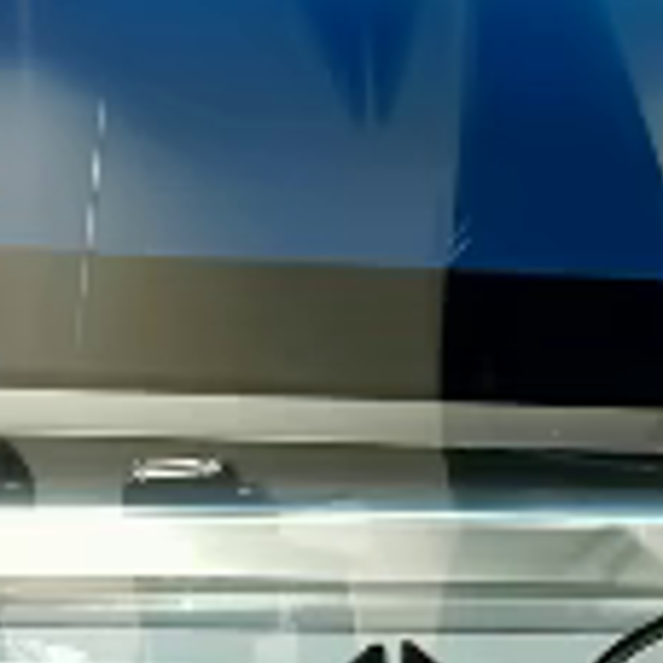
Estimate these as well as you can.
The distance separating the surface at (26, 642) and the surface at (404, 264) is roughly 16.8 centimeters.
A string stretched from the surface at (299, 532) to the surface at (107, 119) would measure 13.6 centimeters.
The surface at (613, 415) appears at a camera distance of 39.9 centimeters.
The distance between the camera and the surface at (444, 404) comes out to 39.0 centimeters.
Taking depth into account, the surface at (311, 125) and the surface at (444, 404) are 9.5 centimeters apart.
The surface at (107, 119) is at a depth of 41.0 centimeters.
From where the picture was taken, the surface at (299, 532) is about 39.2 centimeters away.
